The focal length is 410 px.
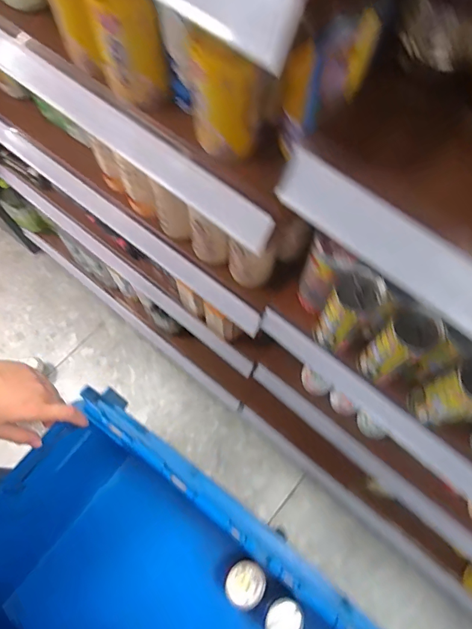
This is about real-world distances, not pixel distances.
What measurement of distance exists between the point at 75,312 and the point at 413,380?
44.29 inches

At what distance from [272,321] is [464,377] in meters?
0.253

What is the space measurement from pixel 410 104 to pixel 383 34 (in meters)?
0.054

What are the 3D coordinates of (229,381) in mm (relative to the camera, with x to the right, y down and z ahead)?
(-19, 194, 1179)

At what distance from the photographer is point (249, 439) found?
1.180 metres

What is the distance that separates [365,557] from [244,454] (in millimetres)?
423

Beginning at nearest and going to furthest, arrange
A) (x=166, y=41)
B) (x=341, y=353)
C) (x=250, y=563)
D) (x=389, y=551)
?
(x=166, y=41) → (x=341, y=353) → (x=250, y=563) → (x=389, y=551)

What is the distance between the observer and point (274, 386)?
2.839 feet

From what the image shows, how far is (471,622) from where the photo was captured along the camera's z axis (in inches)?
37.96

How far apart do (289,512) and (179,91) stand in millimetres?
1108

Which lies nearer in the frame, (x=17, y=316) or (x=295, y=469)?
(x=295, y=469)

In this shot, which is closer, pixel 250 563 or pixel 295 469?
pixel 250 563

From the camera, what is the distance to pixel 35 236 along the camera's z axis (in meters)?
1.238

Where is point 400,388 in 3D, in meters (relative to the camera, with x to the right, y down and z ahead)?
(0.211, 0.095, 0.522)

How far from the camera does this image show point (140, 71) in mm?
399

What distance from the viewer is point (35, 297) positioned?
54.54 inches

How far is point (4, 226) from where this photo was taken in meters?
1.340

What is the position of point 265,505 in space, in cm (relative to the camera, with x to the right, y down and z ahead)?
(8.6, 54.7, 116.2)

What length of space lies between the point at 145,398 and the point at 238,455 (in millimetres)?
335

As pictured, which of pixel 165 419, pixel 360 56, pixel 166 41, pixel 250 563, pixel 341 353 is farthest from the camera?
pixel 165 419

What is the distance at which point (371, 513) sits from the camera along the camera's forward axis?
1.054m

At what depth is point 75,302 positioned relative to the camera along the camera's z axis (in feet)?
4.468

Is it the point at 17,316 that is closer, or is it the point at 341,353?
the point at 341,353
